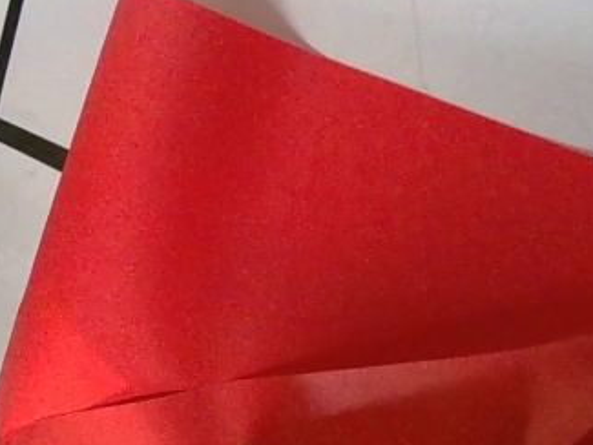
Estimate depth: the surface at (433,194). roughly 8.0 centimetres
Please tell me the depth of the surface at (353,53) as seen from the camera. roughly 8.9 centimetres
distance from the surface at (280,199) to the surface at (353,53)? roughly 2.0 centimetres
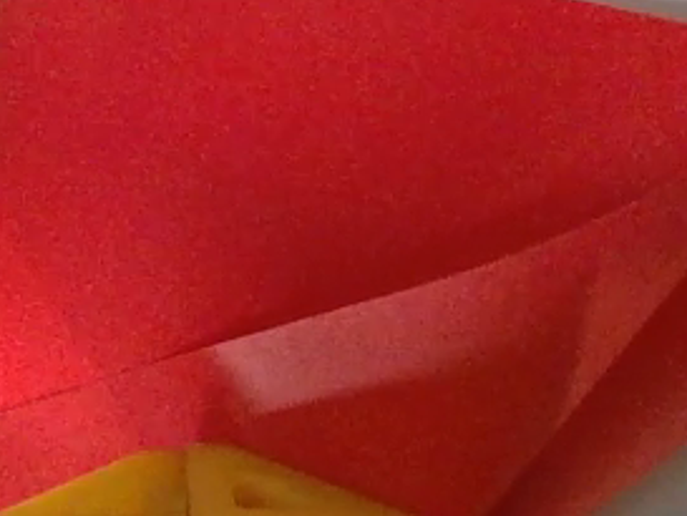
Estimate depth: the surface at (172,487). roughly 8.2 centimetres
Please tell me the depth of the surface at (542,139) as seen from the camera. roughly 7.8 centimetres
distance from the surface at (288,409) to the surface at (479,134)? roughly 2.9 centimetres
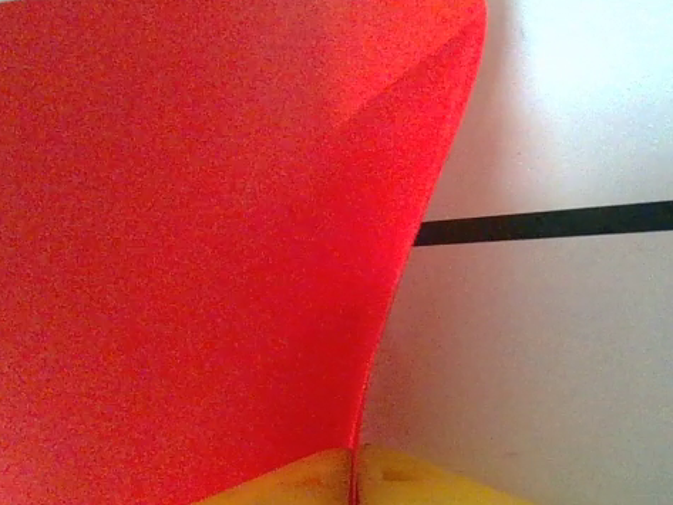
Estimate depth: the surface at (649,404). roughly 7.5 centimetres
Please tell me the depth of the surface at (44,397) as seen from the camera. roughly 11.9 centimetres
distance from the surface at (44,397) to the surface at (649,404)? roughly 11.4 centimetres
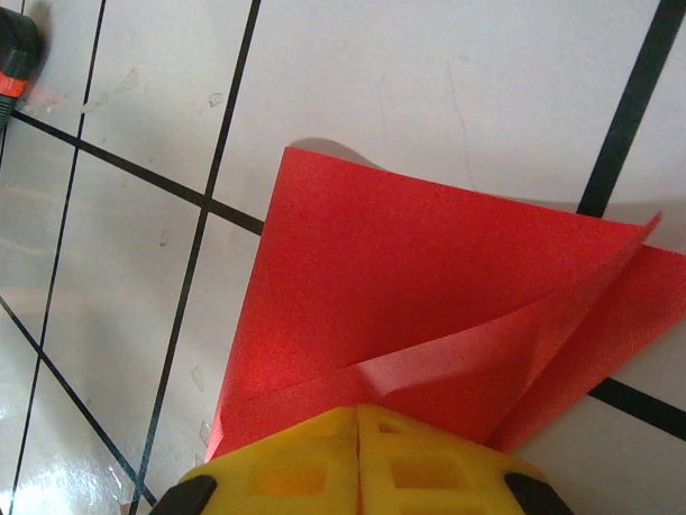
Estimate depth: the surface at (207,239). roughly 13.3 centimetres
Please tell me the depth of the surface at (466,134) as seen from the camera. roughly 8.5 centimetres
distance from the surface at (207,239) to the surface at (193,51)? roughly 6.1 centimetres
